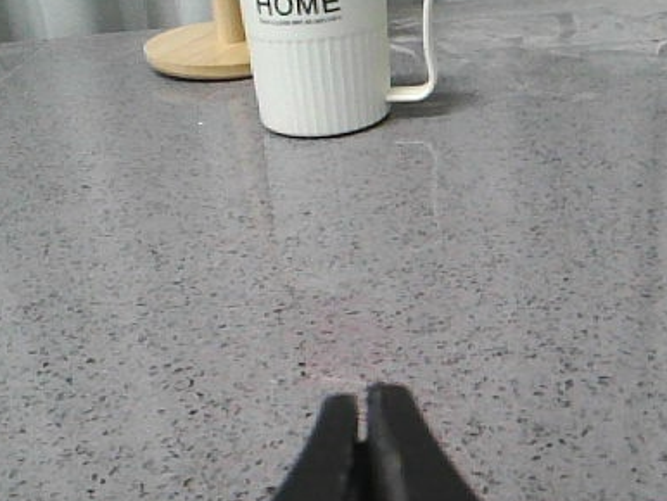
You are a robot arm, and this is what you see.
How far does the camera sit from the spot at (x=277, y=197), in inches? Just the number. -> 15.8
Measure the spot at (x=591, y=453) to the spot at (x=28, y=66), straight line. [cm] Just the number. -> 58.1
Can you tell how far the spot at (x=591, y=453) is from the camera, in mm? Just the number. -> 228
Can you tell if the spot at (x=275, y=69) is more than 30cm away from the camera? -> Yep.
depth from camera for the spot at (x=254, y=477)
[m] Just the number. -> 0.233
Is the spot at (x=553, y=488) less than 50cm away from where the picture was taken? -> Yep.
